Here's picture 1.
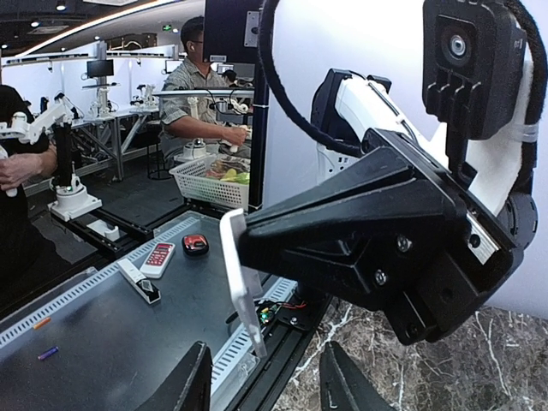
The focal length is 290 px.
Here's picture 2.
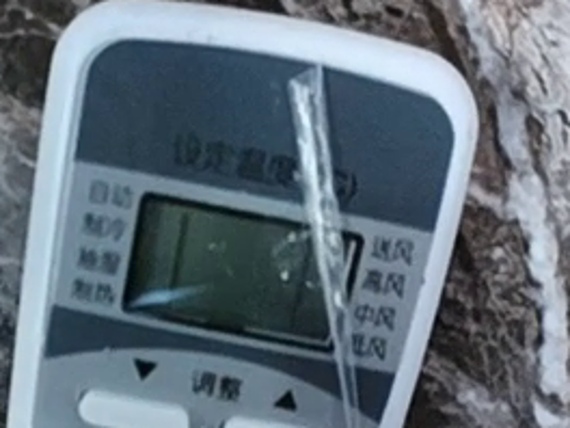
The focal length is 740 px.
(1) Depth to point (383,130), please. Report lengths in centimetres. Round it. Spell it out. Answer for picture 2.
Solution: Nine centimetres.
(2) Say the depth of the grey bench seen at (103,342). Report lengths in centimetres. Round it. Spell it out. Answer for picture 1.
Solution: Forty-four centimetres.
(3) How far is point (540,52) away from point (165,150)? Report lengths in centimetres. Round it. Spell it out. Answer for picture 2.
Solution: Six centimetres.
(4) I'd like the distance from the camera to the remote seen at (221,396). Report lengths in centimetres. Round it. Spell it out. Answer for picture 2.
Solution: Nine centimetres.
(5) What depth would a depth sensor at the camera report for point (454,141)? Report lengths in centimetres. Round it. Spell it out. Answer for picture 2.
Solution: Nine centimetres.
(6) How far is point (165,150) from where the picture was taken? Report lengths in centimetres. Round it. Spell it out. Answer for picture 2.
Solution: Nine centimetres.
